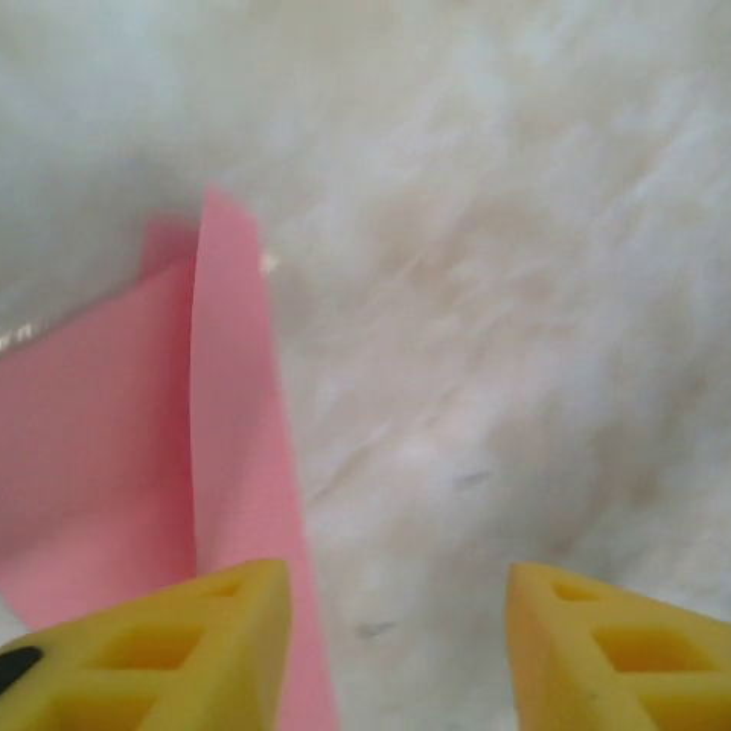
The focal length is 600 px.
tool tip to the paper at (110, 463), distance please -> 2.6 inches
